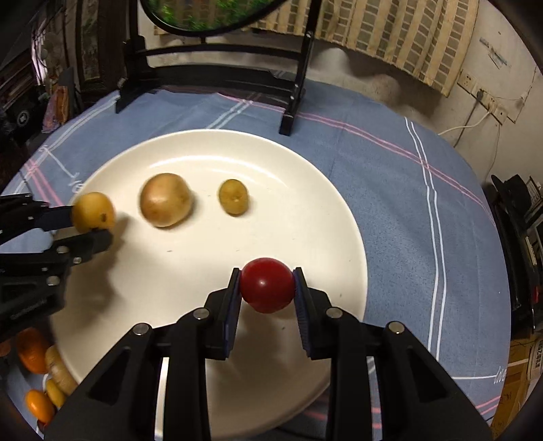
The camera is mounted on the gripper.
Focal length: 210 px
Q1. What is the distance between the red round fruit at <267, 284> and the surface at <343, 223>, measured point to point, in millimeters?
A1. 81 mm

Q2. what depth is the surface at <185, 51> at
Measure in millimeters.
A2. 250 mm

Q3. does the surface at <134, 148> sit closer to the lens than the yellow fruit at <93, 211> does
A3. No

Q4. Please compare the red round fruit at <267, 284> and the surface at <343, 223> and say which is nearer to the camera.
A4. The red round fruit at <267, 284>

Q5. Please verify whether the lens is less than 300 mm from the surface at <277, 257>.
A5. Yes

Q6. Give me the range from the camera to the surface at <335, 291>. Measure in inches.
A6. 5.1 in

